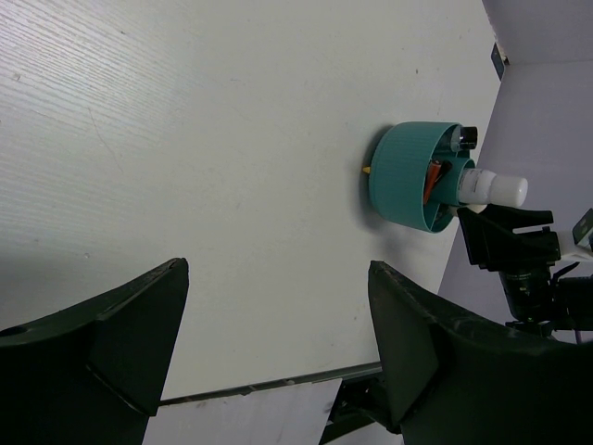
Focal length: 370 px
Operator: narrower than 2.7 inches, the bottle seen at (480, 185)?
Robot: yes
